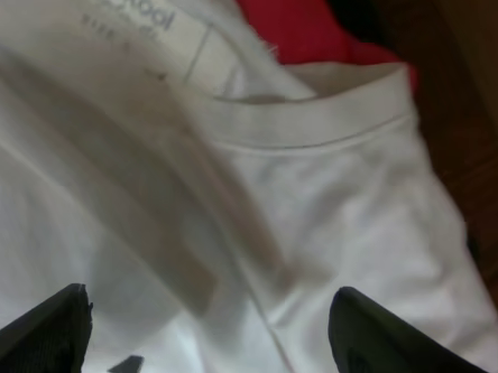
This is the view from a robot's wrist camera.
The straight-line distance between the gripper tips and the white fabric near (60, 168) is 6.2 centimetres.
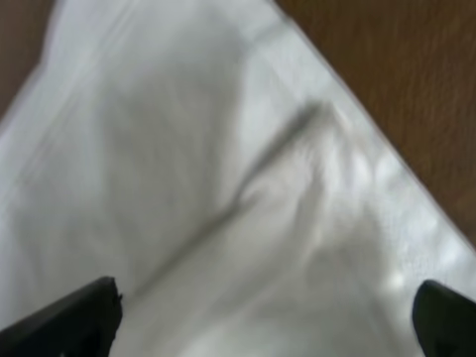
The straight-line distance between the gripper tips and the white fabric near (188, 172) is 9.3 centimetres.
